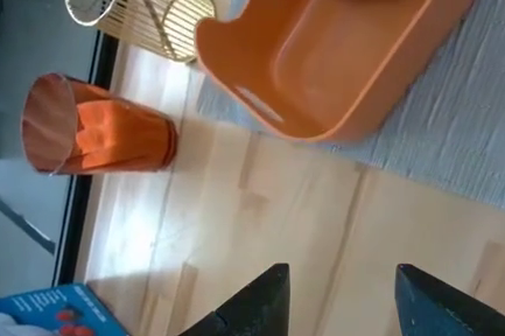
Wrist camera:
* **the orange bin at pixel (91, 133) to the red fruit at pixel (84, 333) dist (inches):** 9.1
